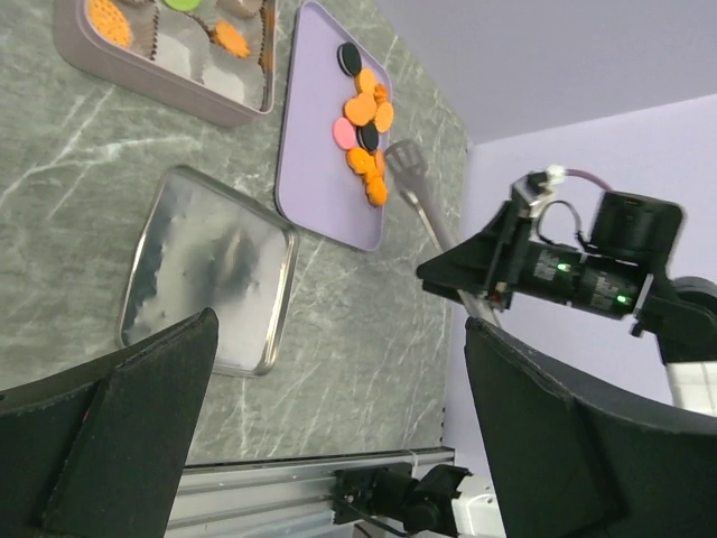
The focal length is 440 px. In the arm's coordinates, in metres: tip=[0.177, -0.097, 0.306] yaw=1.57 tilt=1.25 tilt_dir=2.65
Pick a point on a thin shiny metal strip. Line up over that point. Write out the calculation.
Thin shiny metal strip: pixel (254, 499)
Going straight down, the gripper lands at: (21, 316)
Offset right in the image ≈ 0.233 m
Offset up in the image ≈ -0.201 m
Image right, in the arm's axes = (cos(yaw), sin(yaw)) = (cos(1.57), sin(1.57)) = (0.001, 1.000)
Image up, in the arm's axes = (-sin(yaw), cos(yaw)) = (-1.000, 0.001)
Move = offset right × image right + offset up × image up = 0.233 × (0.001, 1.000) + (-0.201) × (-1.000, 0.001) = (0.201, 0.233) m
New position = tip + move = (0.177, -0.097) + (0.201, 0.233) = (0.378, 0.136) m
Distance to move = √(0.201² + 0.233²) = 0.308 m
Already lined up (within 0.02 m)? 0.308 ≥ 0.02, so no
